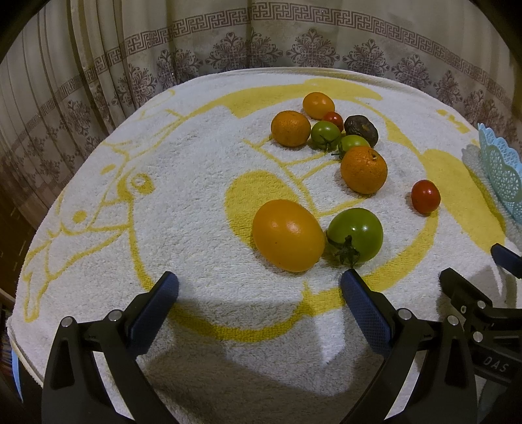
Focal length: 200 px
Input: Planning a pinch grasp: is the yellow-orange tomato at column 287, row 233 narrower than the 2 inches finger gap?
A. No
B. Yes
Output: B.
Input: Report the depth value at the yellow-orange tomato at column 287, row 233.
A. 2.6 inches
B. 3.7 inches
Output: B.
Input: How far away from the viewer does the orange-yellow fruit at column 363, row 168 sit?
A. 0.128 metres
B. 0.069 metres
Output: A.
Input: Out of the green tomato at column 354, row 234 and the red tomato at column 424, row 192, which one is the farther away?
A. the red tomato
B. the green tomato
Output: A.
